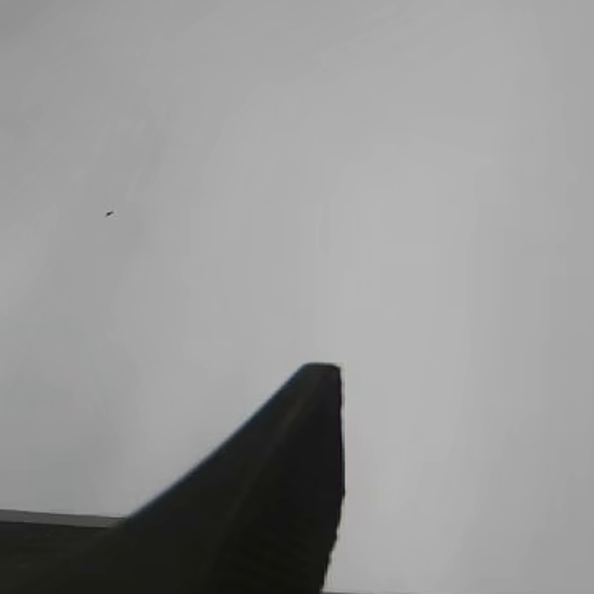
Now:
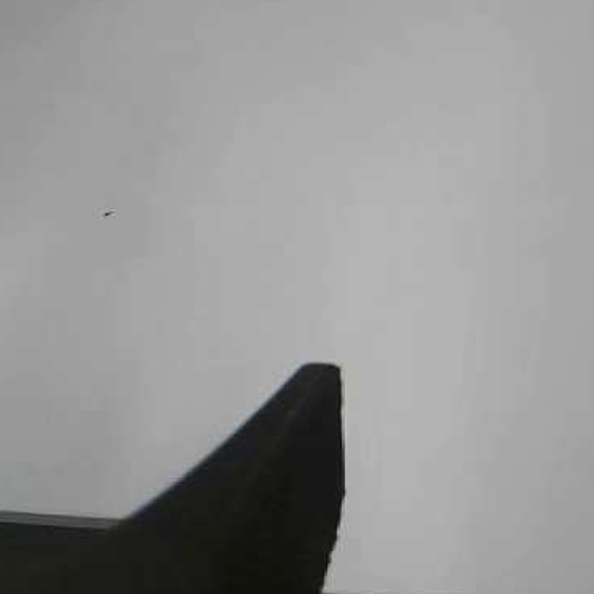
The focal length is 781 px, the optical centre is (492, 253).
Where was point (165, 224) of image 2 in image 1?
[166, 223]
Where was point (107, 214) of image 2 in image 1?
[108, 214]
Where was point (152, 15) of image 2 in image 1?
[154, 15]
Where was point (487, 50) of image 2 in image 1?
[488, 50]
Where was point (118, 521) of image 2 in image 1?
[119, 520]
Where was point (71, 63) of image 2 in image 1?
[72, 62]
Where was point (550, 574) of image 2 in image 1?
[549, 573]
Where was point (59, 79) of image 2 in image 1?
[61, 78]
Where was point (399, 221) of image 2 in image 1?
[400, 221]
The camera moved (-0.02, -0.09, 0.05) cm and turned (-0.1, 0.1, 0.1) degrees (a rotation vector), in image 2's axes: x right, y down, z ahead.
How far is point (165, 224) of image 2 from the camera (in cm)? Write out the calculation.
Same point in image 1: (166, 223)
Lens distortion: small
Corrected for the turn = (166, 223) rotated by (0.1, -0.1, -0.1) degrees = (164, 222)
Shift in y = 222 − 224 = -2 px, too small to triangulate
Depth ≈ 43.1 cm
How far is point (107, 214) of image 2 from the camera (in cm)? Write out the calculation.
Same point in image 1: (108, 214)
Lens distortion: small
Corrected for the turn = (108, 214) rotated by (0.1, -0.1, -0.1) degrees = (106, 213)
Shift in x = 106 − 107 = -1 px, too small to triangulate
Depth ≈ 43.3 cm
